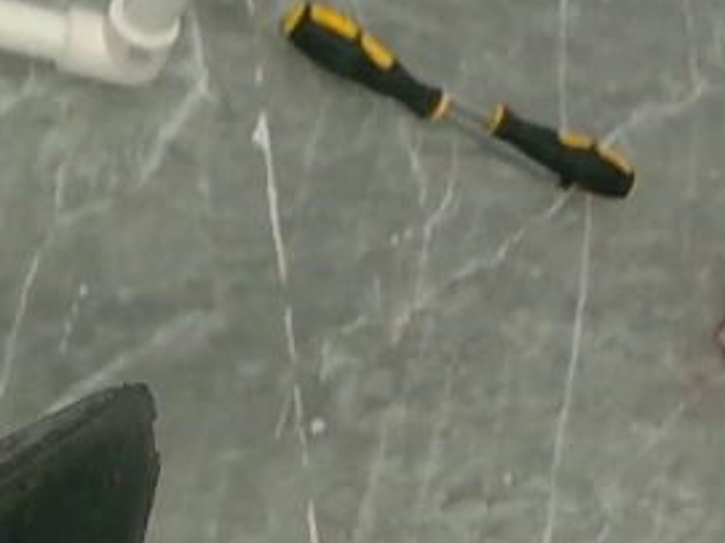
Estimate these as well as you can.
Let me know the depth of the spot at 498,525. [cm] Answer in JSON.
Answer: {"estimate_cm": 60.3}
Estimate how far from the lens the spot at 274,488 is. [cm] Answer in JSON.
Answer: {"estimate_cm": 55.9}
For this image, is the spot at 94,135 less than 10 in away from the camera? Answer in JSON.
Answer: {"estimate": false}
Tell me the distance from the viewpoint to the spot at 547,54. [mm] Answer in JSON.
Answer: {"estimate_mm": 763}
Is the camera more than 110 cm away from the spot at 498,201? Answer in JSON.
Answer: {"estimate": false}
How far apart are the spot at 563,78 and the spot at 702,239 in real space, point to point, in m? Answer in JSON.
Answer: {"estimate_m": 0.143}
